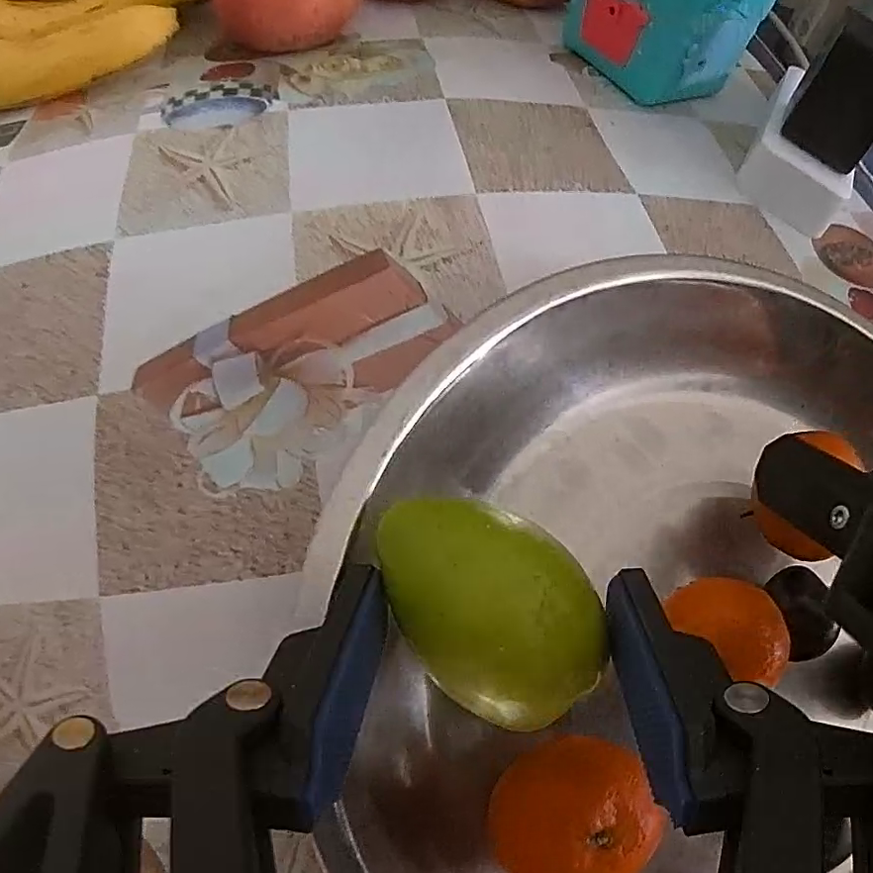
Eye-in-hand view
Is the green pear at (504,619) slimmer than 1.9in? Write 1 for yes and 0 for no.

1

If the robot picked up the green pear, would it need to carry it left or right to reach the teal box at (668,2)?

right

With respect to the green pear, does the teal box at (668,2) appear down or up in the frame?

up

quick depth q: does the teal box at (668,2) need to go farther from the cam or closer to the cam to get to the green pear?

closer

